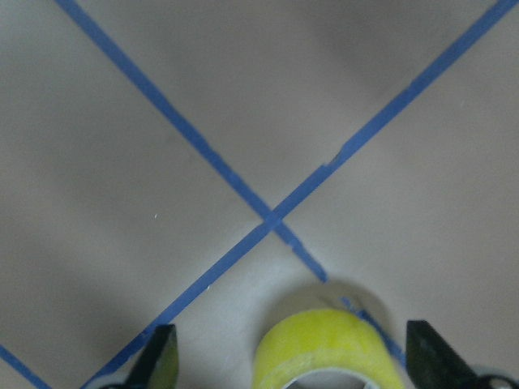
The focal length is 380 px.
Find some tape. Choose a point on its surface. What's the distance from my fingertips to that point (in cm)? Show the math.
Where the fingertips would meet: at (289, 331), depth ≈ 16.0 cm
Tape: at (318, 346), depth ≈ 25.8 cm
Forward = object depth - fingertip depth = 25.8 - 16.0 = 9.8 cm
Right of the fingertips ≈ 2.7 cm
Down from the fingertips ≈ 4.6 cm
Distance = √(forward² + right² + down²) = √(9.8² + 2.7² + 4.6²) = 11.2 cm
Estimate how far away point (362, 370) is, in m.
0.250
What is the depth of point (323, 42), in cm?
24.5
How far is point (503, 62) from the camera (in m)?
0.244
